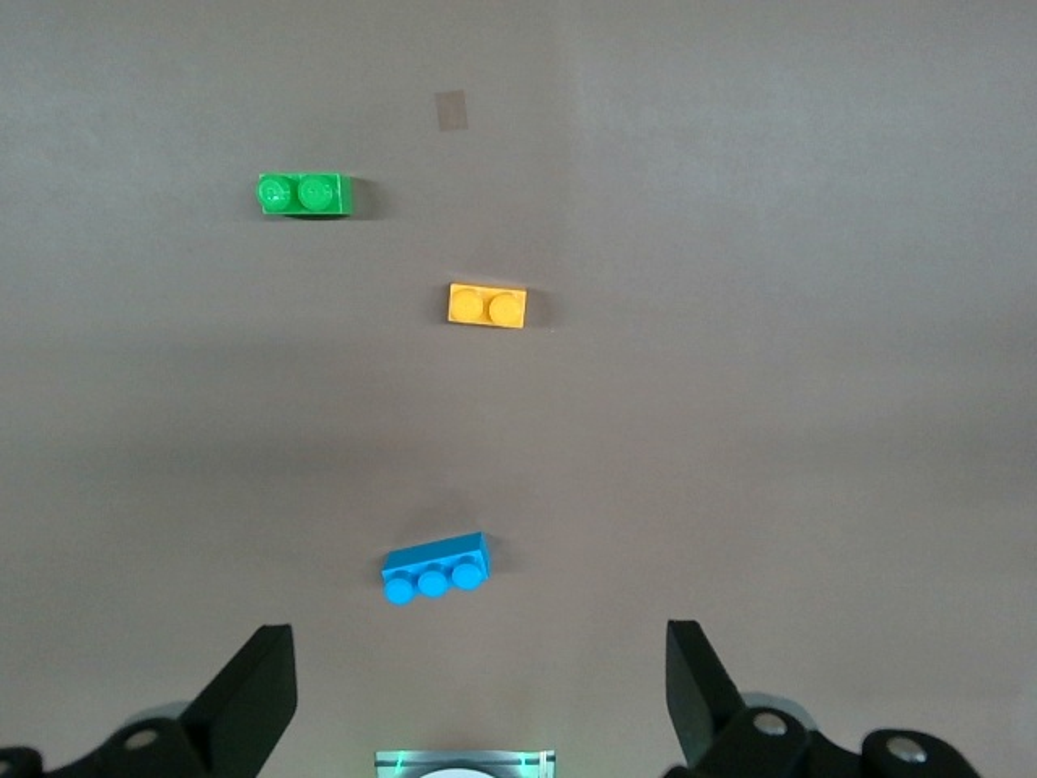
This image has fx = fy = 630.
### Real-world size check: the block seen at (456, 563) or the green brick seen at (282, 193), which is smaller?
The green brick

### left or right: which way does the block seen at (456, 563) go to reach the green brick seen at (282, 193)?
Left

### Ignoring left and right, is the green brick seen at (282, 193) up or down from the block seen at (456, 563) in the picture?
Up

